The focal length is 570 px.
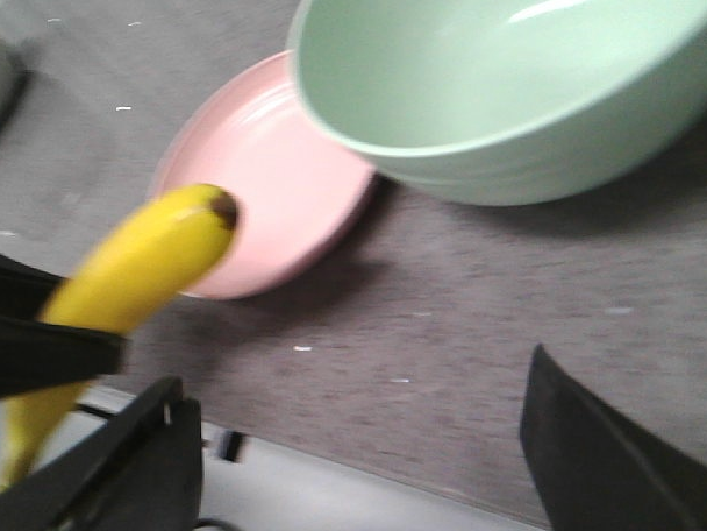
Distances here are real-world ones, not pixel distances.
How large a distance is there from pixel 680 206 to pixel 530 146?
0.099m

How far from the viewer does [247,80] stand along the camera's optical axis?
1.412 ft

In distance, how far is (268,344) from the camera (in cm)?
33.0

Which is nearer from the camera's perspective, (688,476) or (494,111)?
(688,476)

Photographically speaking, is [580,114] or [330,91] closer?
[580,114]

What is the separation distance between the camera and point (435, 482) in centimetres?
24.2

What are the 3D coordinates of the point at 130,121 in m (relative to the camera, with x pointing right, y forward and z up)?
(-0.222, 0.570, 0.143)

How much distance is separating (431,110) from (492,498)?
0.648 ft

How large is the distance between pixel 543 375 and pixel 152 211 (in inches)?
7.68

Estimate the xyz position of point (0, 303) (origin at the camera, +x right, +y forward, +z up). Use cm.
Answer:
(-17.5, 28.5, -1.9)

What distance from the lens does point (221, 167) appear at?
17.08 inches

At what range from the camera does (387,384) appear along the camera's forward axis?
0.276 metres

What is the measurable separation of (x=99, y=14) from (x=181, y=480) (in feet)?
2.787

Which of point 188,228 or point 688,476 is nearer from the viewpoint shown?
point 688,476

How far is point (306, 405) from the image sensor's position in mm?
296

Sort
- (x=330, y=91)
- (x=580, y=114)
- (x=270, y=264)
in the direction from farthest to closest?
(x=270, y=264)
(x=330, y=91)
(x=580, y=114)

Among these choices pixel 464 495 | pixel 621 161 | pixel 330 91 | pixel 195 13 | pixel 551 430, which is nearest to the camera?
pixel 551 430

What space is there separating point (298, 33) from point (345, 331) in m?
0.153

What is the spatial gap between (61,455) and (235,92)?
387 mm

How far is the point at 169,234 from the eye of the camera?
244 millimetres

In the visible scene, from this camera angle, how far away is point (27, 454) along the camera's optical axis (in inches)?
11.03

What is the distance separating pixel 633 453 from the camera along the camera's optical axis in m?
0.080

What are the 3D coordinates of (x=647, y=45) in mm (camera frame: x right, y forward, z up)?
(137, 269, 102)
